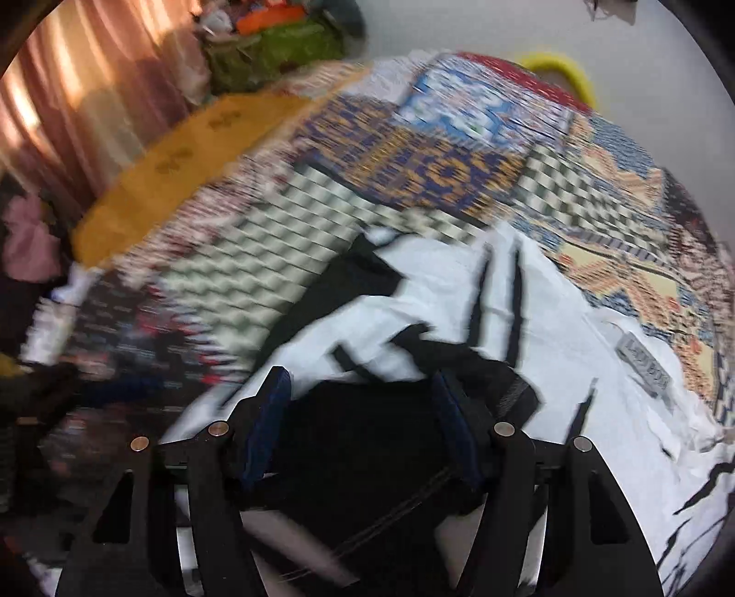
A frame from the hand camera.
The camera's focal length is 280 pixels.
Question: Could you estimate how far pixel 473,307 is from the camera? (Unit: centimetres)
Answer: 12.5

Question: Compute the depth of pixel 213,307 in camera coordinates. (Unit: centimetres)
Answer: 19.1

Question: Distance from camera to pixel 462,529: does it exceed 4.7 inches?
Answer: no

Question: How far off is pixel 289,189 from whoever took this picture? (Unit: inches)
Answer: 10.7

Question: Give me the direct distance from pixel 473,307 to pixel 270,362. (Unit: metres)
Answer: 0.098

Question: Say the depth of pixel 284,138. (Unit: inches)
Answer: 12.1

